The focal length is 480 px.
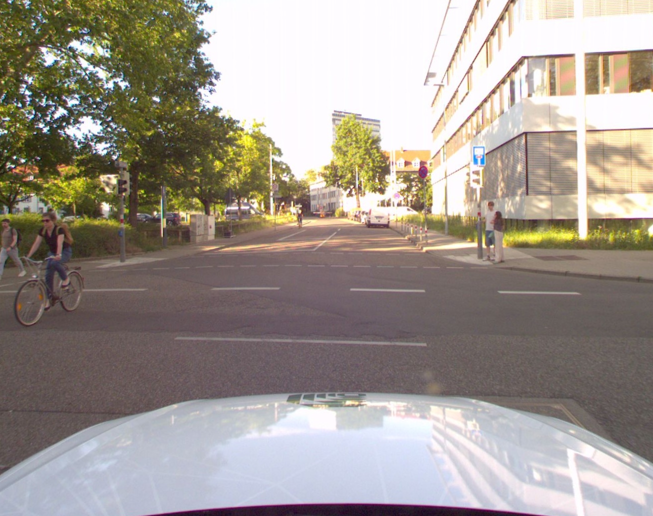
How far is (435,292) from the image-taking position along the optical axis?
9.31 m

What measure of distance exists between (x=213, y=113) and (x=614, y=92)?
20.3 m

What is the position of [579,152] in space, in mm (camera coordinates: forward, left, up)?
(19724, -10335, 4293)

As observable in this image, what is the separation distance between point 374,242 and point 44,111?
61.0 ft

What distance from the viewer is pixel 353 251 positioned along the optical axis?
760 inches

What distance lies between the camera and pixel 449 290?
954cm

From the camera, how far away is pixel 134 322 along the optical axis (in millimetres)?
7150

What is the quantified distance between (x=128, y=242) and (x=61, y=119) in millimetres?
12736

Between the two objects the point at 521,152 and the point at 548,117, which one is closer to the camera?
the point at 548,117

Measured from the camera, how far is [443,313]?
7.42 meters

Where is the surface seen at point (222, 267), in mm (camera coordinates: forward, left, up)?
(14271, 3072, -249)

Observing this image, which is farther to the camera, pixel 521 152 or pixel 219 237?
pixel 219 237

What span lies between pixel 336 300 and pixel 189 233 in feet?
66.3

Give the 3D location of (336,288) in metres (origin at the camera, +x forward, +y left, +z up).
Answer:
(9.83, -0.18, -0.59)

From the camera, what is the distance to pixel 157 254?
19.5 metres

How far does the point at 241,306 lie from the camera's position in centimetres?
817

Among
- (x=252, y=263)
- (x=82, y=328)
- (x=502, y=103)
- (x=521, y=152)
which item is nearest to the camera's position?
(x=82, y=328)

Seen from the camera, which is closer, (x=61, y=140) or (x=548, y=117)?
(x=548, y=117)

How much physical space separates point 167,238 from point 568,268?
18935 mm

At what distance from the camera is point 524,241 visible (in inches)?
724

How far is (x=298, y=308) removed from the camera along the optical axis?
26.0ft

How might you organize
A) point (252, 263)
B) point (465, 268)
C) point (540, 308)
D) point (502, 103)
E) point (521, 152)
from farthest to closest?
point (502, 103) > point (521, 152) > point (252, 263) > point (465, 268) > point (540, 308)

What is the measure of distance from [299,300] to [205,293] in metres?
2.14
